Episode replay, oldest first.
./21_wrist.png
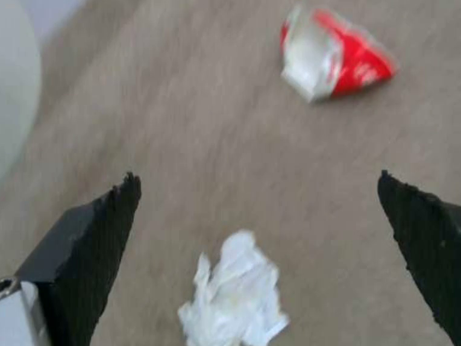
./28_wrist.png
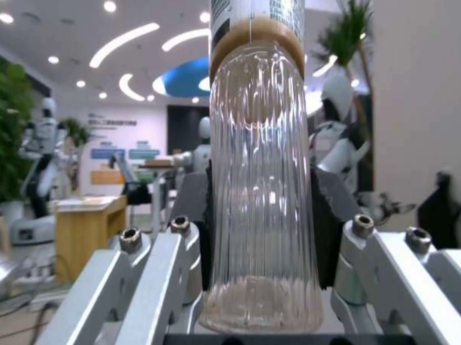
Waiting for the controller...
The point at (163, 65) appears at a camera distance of 528.8 cm.
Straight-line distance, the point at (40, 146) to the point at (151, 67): 287.3 cm.
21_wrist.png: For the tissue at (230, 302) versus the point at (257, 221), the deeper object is the point at (257, 221).
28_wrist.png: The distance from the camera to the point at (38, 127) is 292.4 cm.
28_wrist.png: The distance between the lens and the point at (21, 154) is 281.6 cm.
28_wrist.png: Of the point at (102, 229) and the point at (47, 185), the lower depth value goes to the point at (102, 229).
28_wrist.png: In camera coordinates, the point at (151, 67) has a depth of 533.1 cm.
